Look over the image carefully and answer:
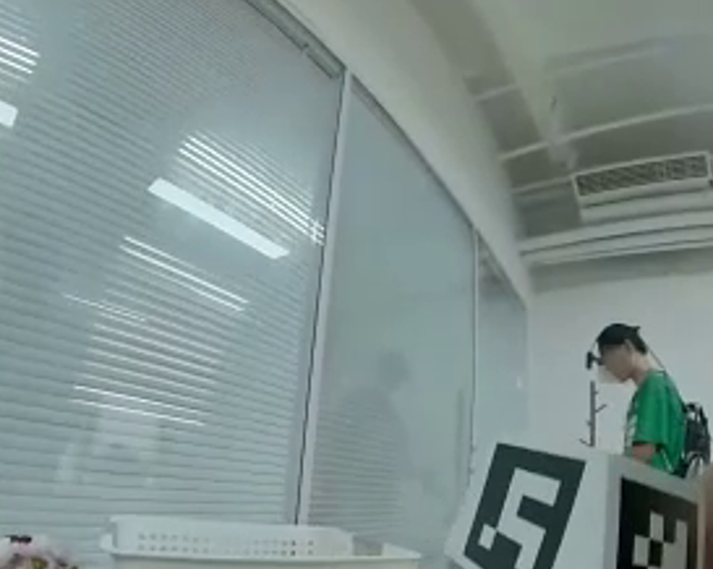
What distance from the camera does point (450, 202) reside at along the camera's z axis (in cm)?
193.4

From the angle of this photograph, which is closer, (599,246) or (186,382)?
(186,382)

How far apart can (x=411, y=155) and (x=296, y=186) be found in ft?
2.522

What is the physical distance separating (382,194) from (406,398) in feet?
2.298

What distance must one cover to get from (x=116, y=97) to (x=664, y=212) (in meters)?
2.896

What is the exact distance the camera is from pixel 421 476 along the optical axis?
1236 mm

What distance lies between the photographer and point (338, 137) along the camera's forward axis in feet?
4.152

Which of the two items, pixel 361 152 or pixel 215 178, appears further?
pixel 361 152

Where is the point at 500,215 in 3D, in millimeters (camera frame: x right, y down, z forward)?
(906, -472, 2588)

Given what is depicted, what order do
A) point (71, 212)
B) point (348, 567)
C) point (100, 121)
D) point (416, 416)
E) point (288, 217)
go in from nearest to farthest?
point (348, 567) < point (71, 212) < point (100, 121) < point (288, 217) < point (416, 416)

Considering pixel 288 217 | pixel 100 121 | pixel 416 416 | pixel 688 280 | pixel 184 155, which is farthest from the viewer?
pixel 688 280

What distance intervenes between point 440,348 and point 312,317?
0.712 m

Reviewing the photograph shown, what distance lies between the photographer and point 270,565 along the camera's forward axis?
28.5 cm

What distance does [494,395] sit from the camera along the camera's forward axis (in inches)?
77.81

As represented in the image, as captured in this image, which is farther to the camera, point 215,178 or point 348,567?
point 215,178

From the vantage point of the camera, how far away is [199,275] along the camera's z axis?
78.2 cm

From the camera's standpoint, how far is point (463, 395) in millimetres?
1633

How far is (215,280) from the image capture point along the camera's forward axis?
80.6 centimetres

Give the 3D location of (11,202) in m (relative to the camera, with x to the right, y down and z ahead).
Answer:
(-0.527, -0.173, 0.532)

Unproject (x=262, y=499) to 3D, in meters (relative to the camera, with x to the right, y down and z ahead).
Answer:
(-0.205, 0.447, 0.733)

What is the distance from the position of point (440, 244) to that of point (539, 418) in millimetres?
1615

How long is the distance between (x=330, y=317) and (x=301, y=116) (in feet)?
1.936

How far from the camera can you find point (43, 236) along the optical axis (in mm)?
561
